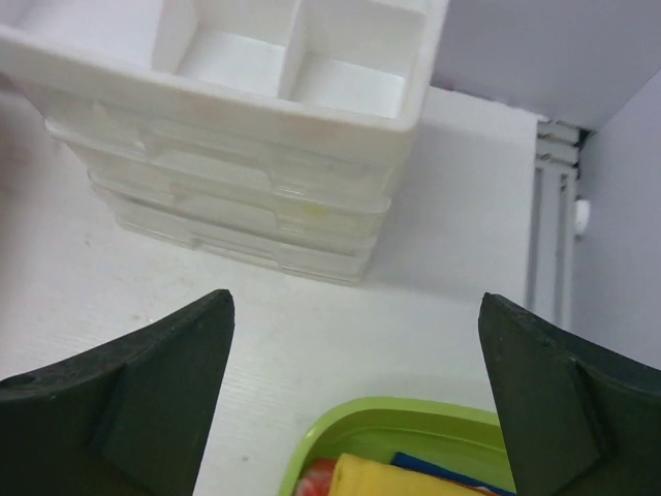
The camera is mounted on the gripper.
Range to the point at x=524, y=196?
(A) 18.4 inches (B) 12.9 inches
(A) 18.4 inches

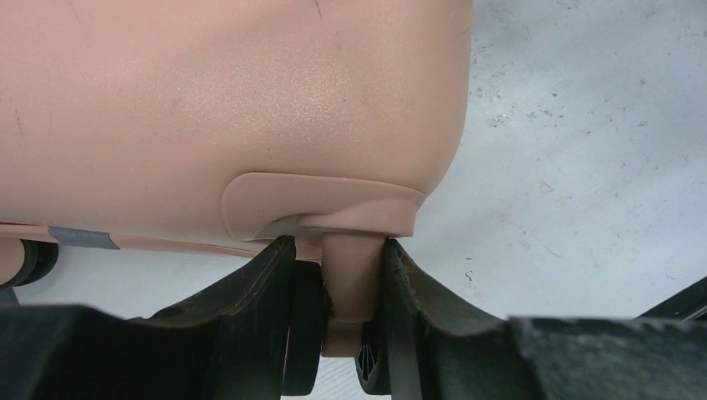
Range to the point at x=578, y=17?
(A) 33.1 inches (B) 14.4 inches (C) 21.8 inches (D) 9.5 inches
(B) 14.4 inches

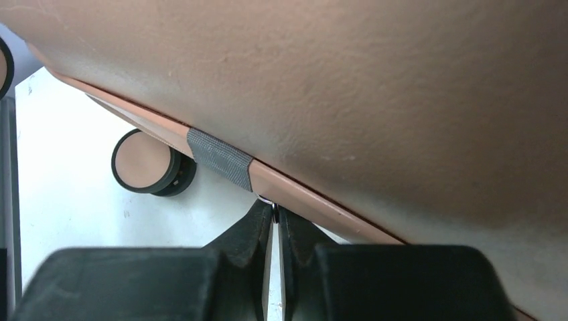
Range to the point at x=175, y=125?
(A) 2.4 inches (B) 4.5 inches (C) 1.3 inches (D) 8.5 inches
(B) 4.5 inches

